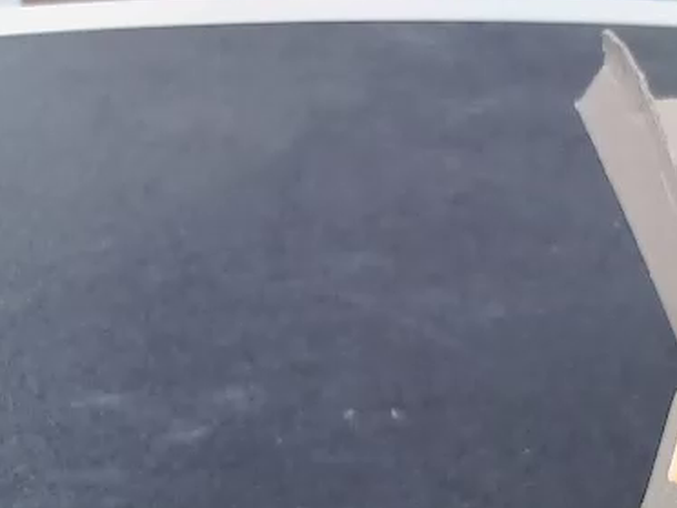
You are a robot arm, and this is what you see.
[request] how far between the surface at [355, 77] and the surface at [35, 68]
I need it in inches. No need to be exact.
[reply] 11 inches.
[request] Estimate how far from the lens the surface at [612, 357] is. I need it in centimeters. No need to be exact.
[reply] 48 centimeters.
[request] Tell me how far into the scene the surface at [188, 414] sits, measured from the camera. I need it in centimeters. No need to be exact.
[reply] 43 centimeters.
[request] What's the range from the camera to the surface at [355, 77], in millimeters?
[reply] 831 millimeters.
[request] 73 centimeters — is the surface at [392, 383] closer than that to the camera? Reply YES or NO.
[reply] YES.
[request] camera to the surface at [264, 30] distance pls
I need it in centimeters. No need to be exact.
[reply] 94 centimeters.
